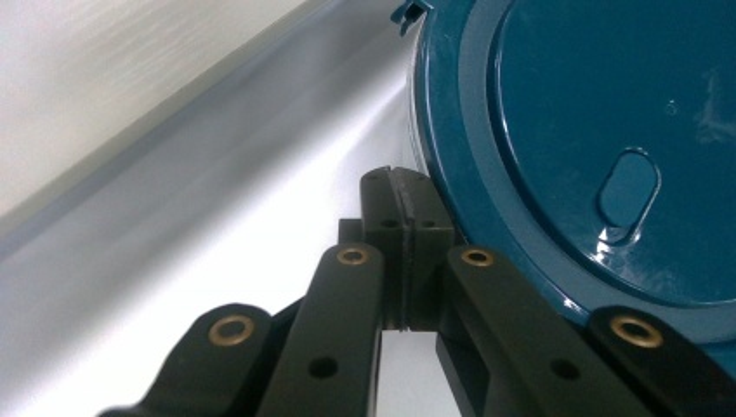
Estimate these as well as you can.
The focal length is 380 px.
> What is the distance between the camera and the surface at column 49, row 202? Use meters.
0.128 m
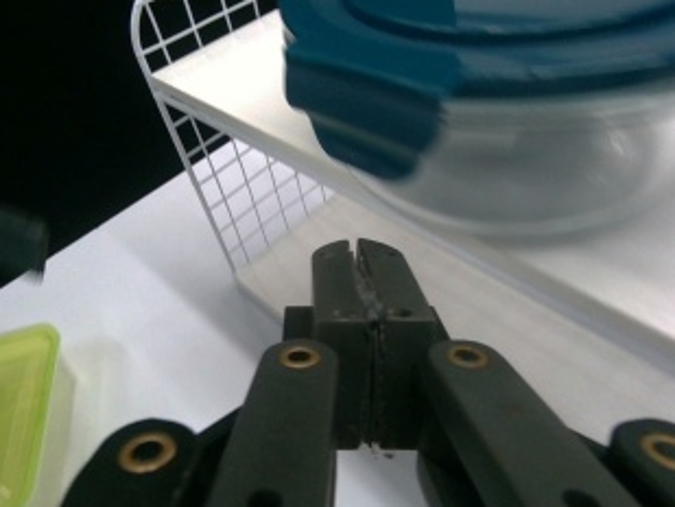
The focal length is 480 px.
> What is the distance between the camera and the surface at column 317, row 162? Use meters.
0.204 m
